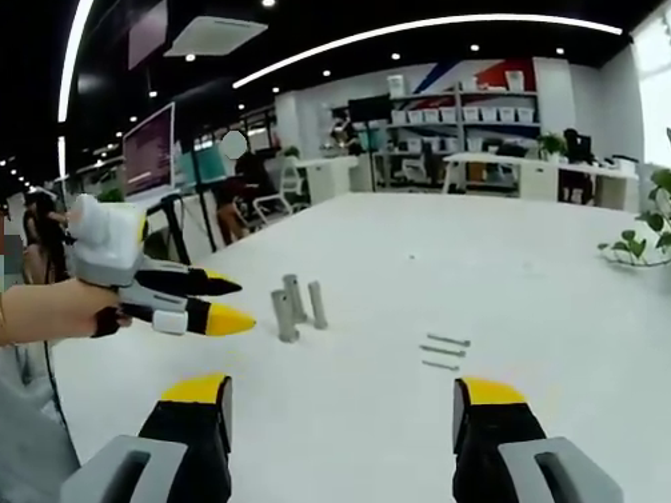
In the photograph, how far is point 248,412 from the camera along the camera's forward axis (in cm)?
22.8

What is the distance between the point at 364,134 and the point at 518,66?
3356mm

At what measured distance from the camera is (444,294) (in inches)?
15.17

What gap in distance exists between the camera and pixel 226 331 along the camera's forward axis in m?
0.234

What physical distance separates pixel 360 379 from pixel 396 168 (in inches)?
195.28

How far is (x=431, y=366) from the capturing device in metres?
0.262

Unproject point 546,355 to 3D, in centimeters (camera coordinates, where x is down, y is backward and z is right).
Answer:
(11.2, -22.9, 23.0)

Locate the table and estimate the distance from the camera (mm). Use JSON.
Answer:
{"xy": [364, 410], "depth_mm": 223}

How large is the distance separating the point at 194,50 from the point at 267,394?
3.842 metres

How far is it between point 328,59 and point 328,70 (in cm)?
31.2

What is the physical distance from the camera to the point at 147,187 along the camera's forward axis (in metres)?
0.667

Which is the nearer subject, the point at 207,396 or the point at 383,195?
the point at 207,396

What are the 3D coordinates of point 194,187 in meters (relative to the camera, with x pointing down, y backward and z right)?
(-0.445, -1.744, -0.972)

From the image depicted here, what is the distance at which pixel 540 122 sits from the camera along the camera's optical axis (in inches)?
139.13

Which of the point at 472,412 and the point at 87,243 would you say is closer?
the point at 472,412

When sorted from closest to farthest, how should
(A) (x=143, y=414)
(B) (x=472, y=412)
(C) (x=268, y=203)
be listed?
(B) (x=472, y=412) → (A) (x=143, y=414) → (C) (x=268, y=203)

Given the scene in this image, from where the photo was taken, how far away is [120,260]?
0.596 ft

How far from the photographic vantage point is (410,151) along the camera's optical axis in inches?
191.08
